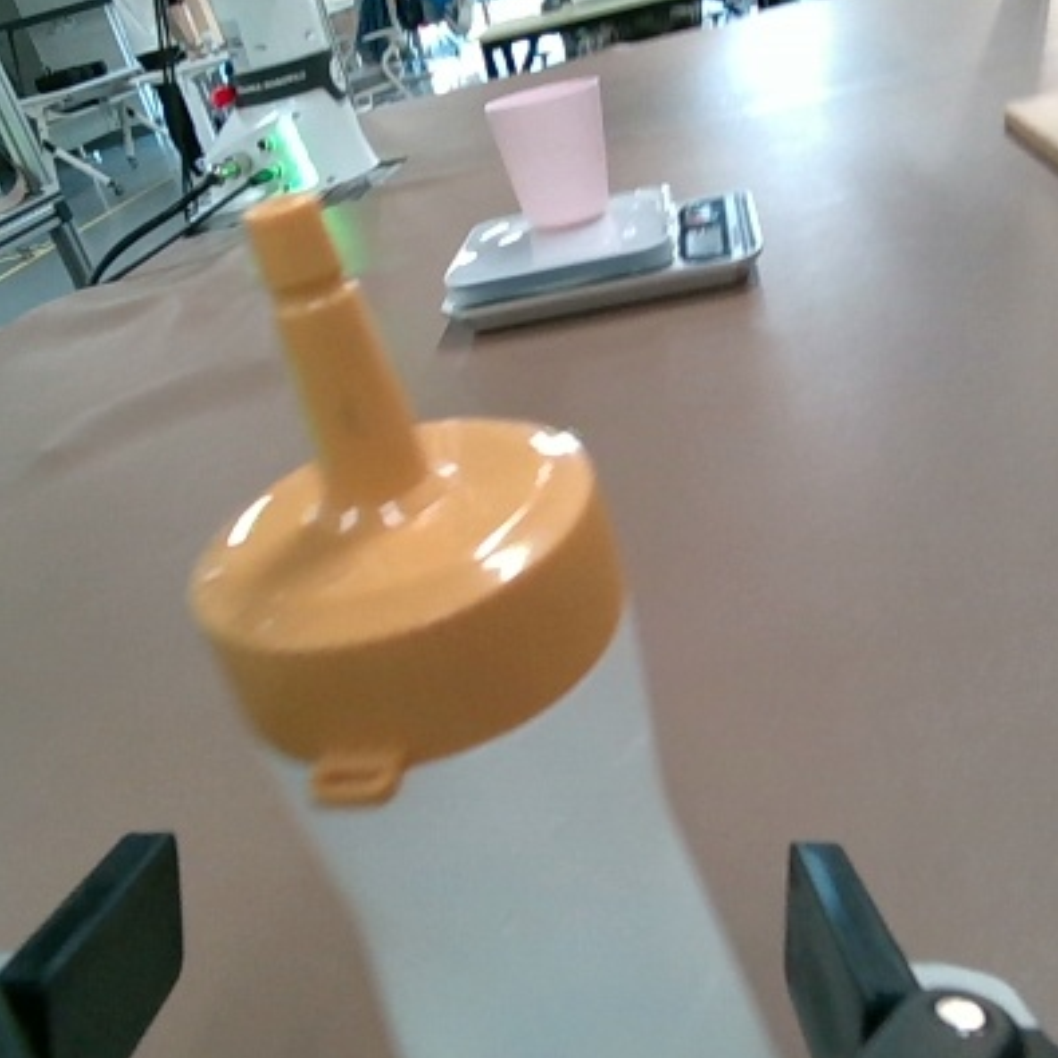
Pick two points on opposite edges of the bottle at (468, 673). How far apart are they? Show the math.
Physical span ≈ 4.5 cm
Opposite edges: (263, 739), (631, 622)
Apparent span = √((631 - 263)² + (739 - 622)²) = 386 px
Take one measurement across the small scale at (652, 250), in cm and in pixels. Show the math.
Physical span ≈ 20.2 cm
Opposite edges: (446, 283), (756, 223)
Apparent span = √((756 - 446)² + (283 - 223)²) = 316 px
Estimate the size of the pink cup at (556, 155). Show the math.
Physical span ≈ 8.8 cm
Opposite edges: (539, 87), (574, 224)
Apparent span = √((574 - 539)² + (224 - 87)²) = 141 px
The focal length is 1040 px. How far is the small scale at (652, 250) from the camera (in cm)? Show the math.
Distance from the camera = focal length · physical span / apparent span = 1040 · 20.2 / 316 = 66.5 cm
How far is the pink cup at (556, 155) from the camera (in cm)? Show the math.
Distance from the camera = focal length · physical span / apparent span = 1040 · 8.8 / 141 = 64.9 cm
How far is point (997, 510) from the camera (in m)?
0.37
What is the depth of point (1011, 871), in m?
0.24
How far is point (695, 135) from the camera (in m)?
1.02
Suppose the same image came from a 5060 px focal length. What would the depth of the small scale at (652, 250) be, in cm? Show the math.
Distance from the camera = focal length · physical span / apparent span = 5060 · 20.2 / 316 = 323.5 cm
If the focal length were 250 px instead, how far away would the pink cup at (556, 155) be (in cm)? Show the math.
Distance from the camera = focal length · physical span / apparent span = 250 · 8.8 / 141 = 15.6 cm
